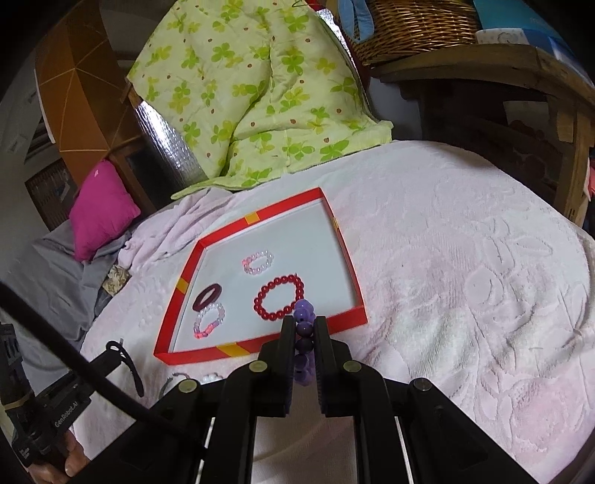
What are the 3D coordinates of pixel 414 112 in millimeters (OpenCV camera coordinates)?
(511, -678, 780)

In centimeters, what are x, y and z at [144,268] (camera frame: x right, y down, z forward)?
(-50.0, 2.2, 60.1)

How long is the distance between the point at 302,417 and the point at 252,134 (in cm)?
88.2

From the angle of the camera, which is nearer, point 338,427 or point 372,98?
point 338,427

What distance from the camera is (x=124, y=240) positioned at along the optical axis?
671mm

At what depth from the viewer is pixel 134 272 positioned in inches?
24.95

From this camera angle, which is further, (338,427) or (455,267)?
(455,267)

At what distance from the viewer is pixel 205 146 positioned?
0.795 m

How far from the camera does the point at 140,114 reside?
0.733m

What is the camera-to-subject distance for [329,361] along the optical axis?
0.257 ft

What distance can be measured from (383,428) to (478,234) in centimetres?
28.1

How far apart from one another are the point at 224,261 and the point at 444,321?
335mm

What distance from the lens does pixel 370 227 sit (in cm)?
31.2

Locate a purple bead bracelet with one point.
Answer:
(304,335)

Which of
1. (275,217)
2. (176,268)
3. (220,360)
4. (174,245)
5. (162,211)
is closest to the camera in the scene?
(220,360)

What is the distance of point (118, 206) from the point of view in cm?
66.4

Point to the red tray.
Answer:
[257,343]

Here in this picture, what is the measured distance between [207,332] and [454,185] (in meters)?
0.443

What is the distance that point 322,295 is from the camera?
0.807ft
